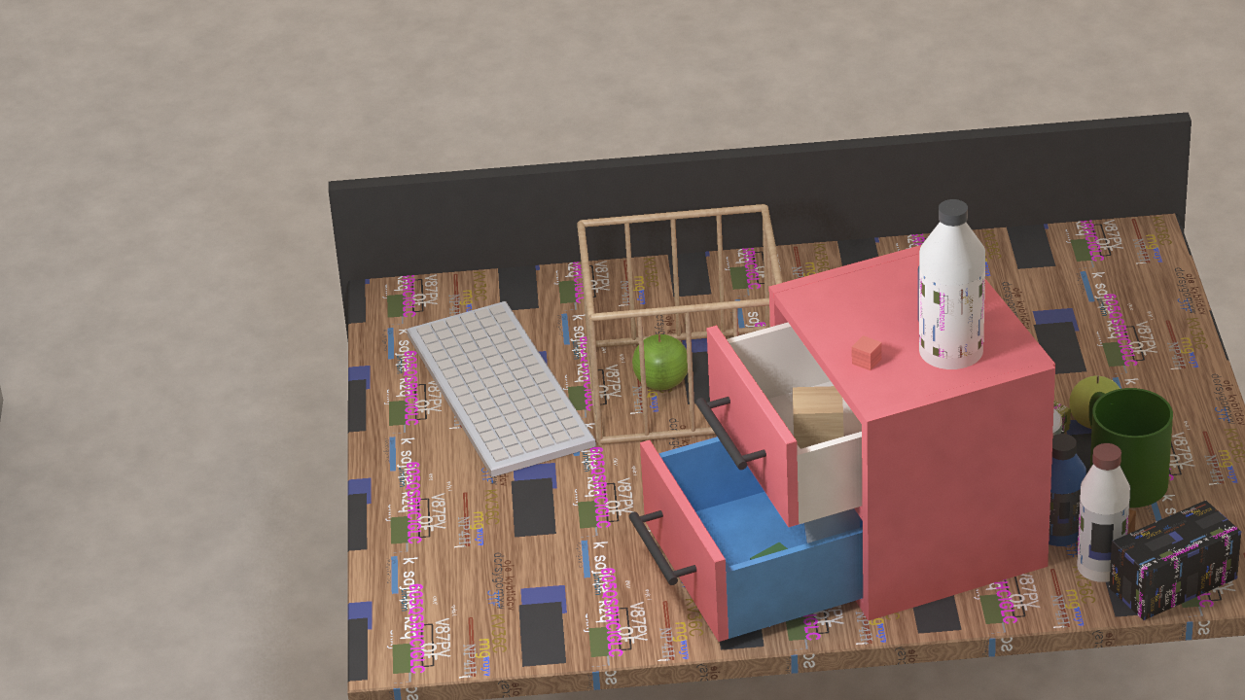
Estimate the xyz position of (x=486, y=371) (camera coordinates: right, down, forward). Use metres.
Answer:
(-0.163, 0.026, 3.883)

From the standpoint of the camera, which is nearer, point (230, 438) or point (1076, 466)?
point (1076, 466)

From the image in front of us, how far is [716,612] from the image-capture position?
3.463m

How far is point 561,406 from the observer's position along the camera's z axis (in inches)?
150.45

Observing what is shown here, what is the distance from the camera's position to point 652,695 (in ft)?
14.227

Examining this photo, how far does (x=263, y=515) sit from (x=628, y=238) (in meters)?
1.057

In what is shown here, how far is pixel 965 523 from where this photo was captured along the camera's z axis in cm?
349.3

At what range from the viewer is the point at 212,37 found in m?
5.725

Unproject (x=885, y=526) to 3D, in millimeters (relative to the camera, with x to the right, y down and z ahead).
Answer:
(281, 188, 3451)

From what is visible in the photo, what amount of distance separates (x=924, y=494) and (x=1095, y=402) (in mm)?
342

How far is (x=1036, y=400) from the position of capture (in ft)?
11.239

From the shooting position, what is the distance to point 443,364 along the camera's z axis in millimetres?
3899

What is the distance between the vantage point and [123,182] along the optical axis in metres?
5.377

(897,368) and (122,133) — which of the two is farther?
(122,133)

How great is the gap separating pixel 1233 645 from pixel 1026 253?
0.683 metres

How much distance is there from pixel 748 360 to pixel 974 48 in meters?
2.132

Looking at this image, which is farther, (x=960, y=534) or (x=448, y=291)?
(x=448, y=291)
